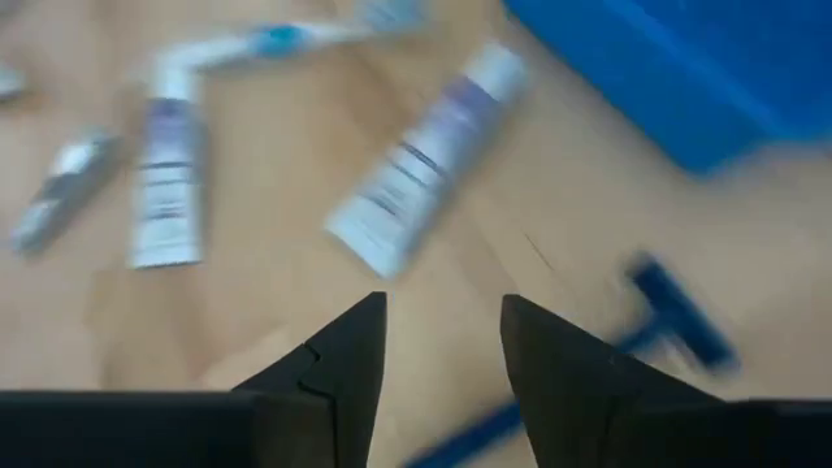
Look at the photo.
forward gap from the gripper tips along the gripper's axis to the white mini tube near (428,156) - 69 mm
